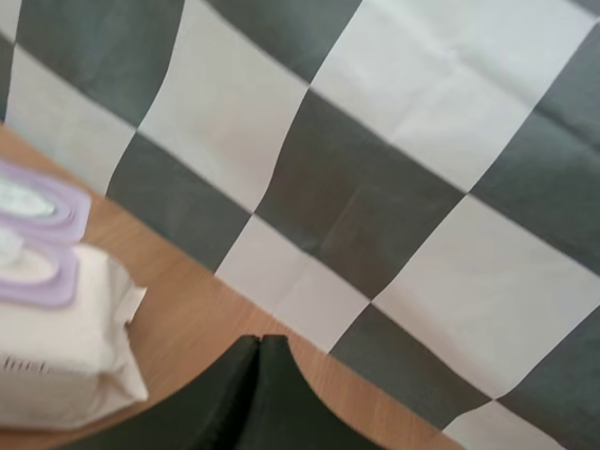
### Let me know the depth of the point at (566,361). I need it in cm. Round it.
36cm

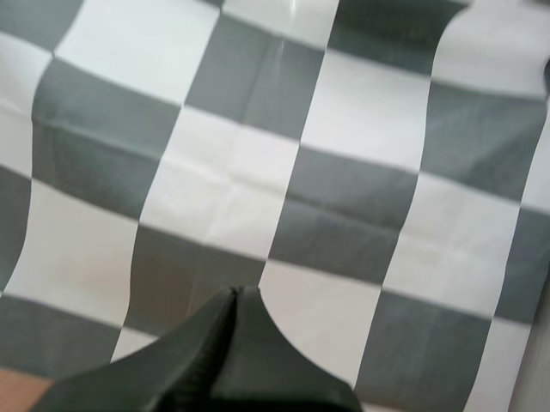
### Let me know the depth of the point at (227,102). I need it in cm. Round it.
41cm

